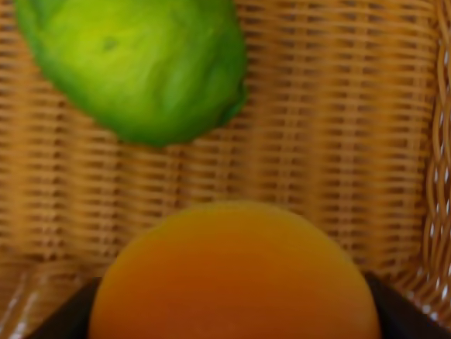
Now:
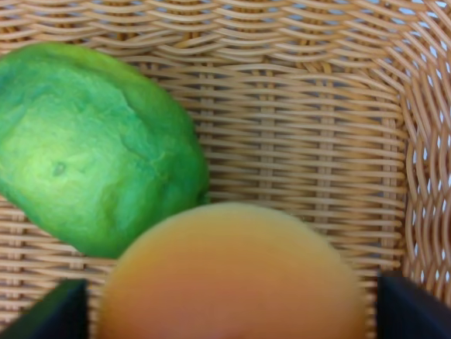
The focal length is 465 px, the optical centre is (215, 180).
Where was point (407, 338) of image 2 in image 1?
on the gripper
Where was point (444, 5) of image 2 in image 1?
out of view
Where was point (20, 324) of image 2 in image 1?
on the gripper
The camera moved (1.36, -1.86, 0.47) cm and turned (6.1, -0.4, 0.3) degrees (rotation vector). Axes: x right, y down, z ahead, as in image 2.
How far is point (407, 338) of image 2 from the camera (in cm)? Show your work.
Match in image 1: it moves with the camera, so can't triangulate
Depth by eye ≈ 10.4 cm
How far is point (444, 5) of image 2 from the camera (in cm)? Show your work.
Match in image 1: out of view, so can't triangulate
Depth by eye ≈ 17.8 cm
